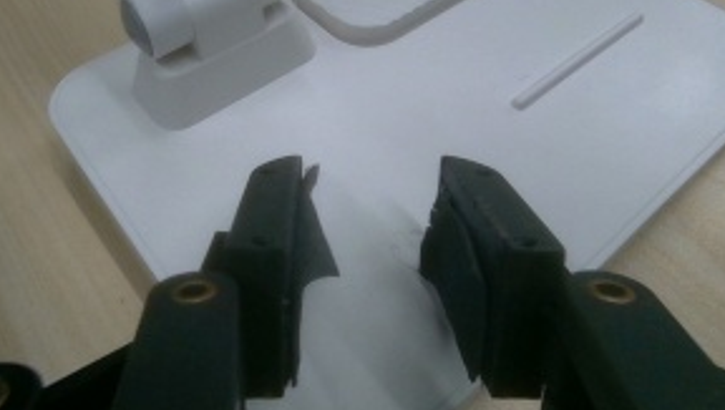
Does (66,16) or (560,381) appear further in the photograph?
(66,16)

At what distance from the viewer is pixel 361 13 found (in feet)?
0.483

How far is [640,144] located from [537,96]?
26 mm

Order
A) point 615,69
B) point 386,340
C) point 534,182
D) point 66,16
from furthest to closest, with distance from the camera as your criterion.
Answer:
point 66,16
point 615,69
point 534,182
point 386,340

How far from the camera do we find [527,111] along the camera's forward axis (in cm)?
13.6

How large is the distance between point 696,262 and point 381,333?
0.078 metres

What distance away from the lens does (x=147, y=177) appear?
0.396 feet

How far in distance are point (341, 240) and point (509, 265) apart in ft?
0.157

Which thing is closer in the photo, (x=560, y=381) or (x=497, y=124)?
(x=560, y=381)

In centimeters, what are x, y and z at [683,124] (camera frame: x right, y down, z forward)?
(7.8, -2.0, 13.7)

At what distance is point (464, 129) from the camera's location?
0.132 meters

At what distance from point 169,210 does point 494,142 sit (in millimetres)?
76

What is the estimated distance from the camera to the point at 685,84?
14.5cm

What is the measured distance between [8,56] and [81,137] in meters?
0.068

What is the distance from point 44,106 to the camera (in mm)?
153

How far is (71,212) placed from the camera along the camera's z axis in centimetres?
13.3

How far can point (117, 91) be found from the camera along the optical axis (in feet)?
0.438

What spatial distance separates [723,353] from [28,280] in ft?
0.498

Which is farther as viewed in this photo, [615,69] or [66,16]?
[66,16]

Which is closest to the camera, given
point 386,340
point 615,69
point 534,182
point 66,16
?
point 386,340

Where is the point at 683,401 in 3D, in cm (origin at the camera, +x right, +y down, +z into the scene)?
(3.0, 1.9, 5.5)

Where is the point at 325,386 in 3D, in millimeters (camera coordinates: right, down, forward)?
(-7, 32, 98)

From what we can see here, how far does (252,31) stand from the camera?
0.127m
